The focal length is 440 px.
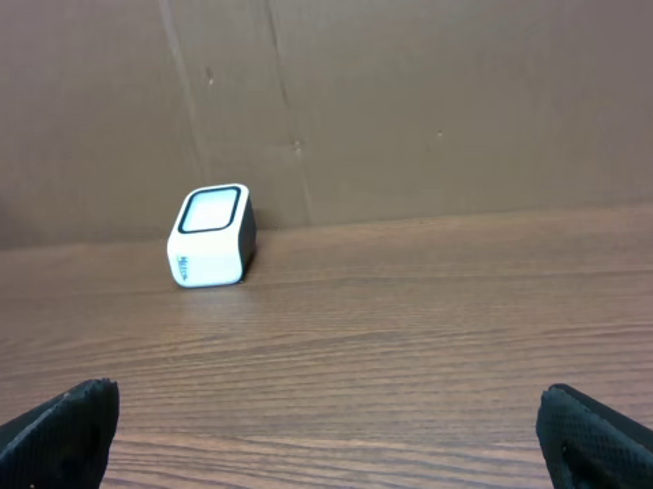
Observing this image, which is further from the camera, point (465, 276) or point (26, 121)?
point (26, 121)

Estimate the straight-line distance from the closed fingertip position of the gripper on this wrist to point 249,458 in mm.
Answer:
244

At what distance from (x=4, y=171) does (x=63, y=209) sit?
0.361 feet

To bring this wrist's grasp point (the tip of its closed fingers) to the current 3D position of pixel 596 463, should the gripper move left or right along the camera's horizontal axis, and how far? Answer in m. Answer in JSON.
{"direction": "right", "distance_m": 0.046}

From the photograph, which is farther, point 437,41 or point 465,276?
point 437,41

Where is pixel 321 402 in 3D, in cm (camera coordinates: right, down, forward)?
(-0.3, 12.1, 33.9)

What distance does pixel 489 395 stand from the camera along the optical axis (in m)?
0.316

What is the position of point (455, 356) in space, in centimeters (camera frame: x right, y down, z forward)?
(10.4, 9.1, 35.7)

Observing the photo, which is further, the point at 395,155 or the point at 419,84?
the point at 395,155

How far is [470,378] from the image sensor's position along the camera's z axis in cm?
33.4

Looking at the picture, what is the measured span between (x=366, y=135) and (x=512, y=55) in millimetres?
190

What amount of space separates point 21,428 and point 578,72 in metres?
0.579

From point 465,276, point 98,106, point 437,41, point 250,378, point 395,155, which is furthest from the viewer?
point 98,106

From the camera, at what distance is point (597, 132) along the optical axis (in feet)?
1.681

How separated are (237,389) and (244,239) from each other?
21.2 cm

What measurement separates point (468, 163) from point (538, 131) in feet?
0.287

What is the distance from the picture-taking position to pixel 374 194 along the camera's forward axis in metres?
0.607

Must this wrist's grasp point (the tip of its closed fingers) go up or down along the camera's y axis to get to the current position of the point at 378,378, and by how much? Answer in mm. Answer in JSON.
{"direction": "down", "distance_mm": 72}

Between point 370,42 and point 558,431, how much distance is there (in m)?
0.513

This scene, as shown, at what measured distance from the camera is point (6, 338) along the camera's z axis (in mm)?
505

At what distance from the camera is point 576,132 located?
51.7 cm

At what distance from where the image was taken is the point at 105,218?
2.367ft

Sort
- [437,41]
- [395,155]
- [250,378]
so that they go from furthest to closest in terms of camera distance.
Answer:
[395,155], [437,41], [250,378]

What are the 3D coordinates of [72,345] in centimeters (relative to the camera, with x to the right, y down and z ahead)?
(-27.0, 10.8, 47.0)

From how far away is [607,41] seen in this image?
46.9 centimetres

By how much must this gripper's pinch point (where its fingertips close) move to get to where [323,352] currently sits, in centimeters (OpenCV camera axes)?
(-0.3, 6.1, 29.6)

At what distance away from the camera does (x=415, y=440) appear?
29.3 cm
